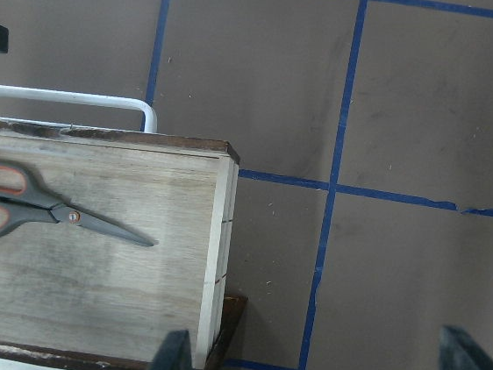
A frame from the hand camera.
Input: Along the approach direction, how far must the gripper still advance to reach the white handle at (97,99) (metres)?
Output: 0.218 metres
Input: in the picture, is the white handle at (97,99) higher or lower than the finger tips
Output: higher
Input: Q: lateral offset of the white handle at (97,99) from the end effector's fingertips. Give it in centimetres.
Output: left: 18.0 centimetres
